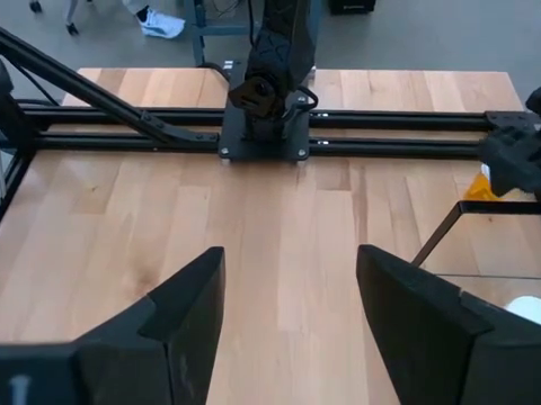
Please say distance from gripper finger tip until the white cap at <531, 308>. (Unit: inches) Format: JSON
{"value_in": 11.2}
